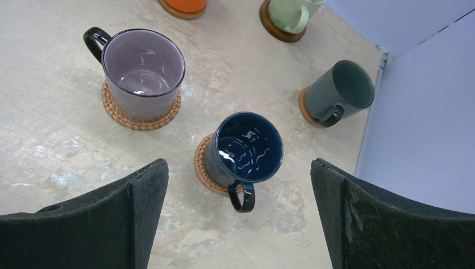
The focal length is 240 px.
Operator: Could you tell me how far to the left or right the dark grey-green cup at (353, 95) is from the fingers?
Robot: Right by 20 cm.
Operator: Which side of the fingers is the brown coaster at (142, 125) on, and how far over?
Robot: Left by 14 cm.
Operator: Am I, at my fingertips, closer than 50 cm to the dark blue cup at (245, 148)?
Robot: Yes.
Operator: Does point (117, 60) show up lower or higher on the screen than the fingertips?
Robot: Higher.
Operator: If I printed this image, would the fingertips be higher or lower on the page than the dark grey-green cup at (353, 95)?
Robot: Lower.
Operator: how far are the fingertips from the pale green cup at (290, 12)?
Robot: 40 cm.
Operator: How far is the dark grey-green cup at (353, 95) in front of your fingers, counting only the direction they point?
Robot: 25 cm.
